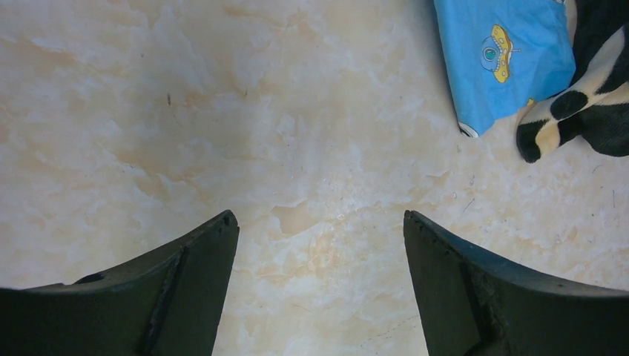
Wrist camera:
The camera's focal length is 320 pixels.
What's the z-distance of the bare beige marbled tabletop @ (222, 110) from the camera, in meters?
0.245 meters
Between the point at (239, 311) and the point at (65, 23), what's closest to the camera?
the point at (65, 23)
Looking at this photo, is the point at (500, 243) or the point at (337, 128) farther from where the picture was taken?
the point at (500, 243)
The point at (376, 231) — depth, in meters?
0.301 meters
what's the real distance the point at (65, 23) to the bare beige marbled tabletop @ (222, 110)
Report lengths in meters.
0.112 meters
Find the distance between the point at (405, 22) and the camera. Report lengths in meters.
0.281 meters
